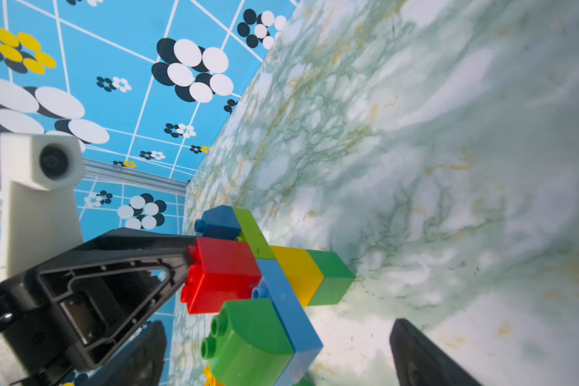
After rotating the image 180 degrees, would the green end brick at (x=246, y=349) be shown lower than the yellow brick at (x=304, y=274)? no
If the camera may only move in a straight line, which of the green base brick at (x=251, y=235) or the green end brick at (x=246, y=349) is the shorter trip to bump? the green end brick
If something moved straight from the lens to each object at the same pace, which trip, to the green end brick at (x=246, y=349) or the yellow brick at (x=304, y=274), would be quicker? the green end brick
